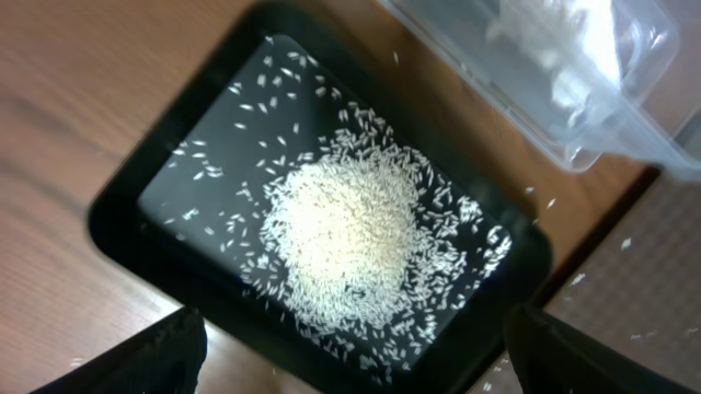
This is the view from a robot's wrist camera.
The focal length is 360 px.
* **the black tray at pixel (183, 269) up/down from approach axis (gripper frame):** Down by 8.5 cm.
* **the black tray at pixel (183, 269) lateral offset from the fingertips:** Left by 12.0 cm.
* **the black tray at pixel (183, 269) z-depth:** 25.2 cm.
